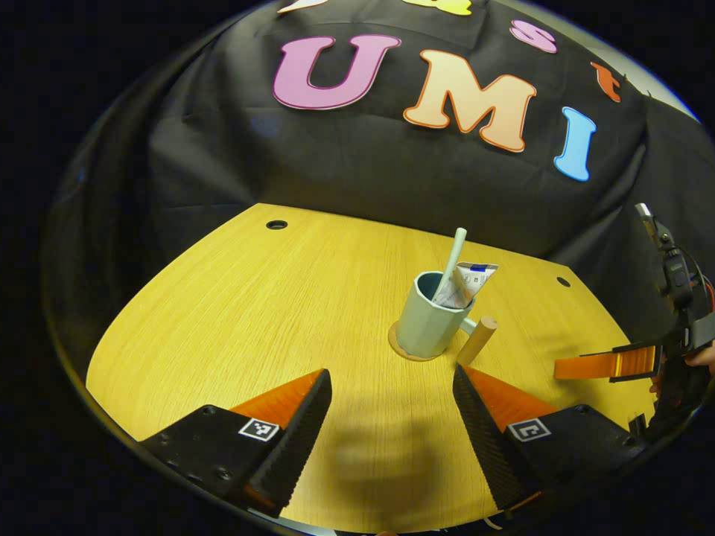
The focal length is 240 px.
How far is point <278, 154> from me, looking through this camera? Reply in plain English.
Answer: It's 0.533 m away.
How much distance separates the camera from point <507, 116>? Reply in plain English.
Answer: Point <507, 116> sits about 0.412 m away.
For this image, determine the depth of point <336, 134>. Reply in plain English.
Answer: I'd estimate 0.497 m.
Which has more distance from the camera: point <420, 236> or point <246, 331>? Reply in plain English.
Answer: Point <420, 236> is further away.
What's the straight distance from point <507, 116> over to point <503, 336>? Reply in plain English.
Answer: approx 0.617 m
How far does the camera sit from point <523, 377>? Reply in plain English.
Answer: It's about 0.258 m away.
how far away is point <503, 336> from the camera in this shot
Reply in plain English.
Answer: It's about 0.336 m away.
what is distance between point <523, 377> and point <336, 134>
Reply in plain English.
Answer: Roughly 0.681 m in a straight line.
